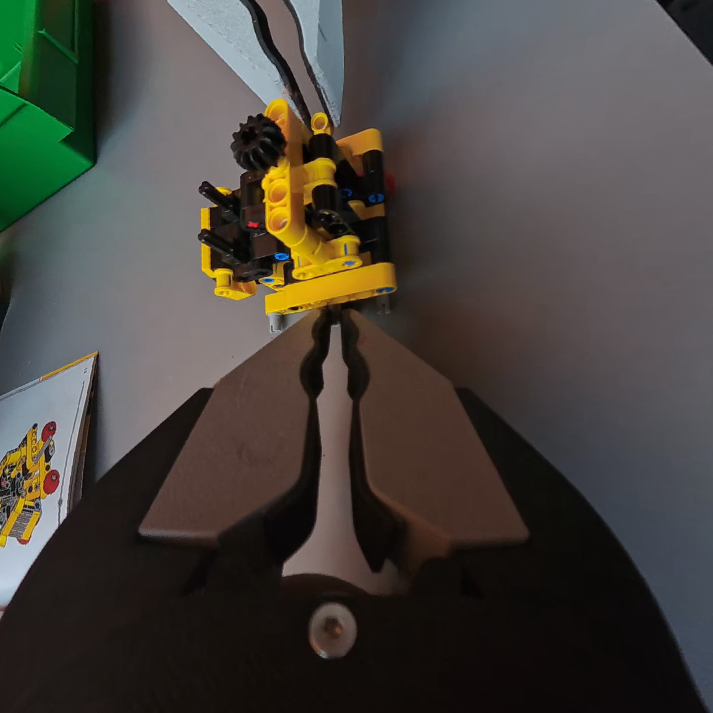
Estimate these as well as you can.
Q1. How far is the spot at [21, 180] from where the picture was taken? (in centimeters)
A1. ~25.4 centimeters.

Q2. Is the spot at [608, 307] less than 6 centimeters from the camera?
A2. No.

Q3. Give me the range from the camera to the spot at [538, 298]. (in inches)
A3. ~5.4 inches.

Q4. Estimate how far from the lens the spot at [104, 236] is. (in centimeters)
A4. ~23.9 centimeters.

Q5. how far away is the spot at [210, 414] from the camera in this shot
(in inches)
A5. ~3.4 inches.

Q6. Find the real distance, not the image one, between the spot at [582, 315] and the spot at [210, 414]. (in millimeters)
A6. ~115 millimeters.

